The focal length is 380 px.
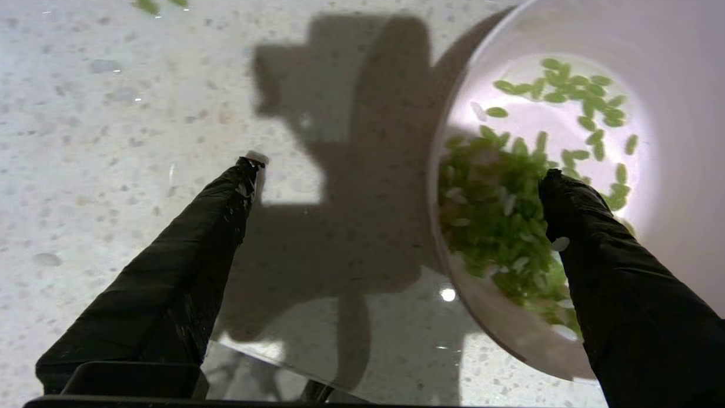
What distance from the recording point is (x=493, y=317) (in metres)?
0.13

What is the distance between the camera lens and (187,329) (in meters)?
0.08

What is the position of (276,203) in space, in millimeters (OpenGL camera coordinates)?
(-32, 0, -145)

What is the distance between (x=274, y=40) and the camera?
14.0cm

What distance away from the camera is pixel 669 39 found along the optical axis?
0.13 m

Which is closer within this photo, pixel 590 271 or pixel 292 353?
pixel 590 271

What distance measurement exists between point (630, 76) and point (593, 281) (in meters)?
0.10

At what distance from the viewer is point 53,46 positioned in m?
0.13

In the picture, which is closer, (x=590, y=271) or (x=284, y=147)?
(x=590, y=271)

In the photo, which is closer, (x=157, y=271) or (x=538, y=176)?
(x=157, y=271)

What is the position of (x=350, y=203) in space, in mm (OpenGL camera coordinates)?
(-5, 0, -149)

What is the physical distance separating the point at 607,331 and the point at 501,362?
0.09 metres

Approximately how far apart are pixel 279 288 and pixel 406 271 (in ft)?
0.17

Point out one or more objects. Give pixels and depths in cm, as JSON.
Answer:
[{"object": "bowl", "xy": [675, 79], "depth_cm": 14.0}]

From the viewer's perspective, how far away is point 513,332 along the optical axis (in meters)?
0.12

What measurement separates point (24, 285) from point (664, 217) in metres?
0.24

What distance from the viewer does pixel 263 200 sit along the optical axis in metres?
0.14

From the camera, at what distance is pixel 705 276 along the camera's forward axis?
0.14 metres
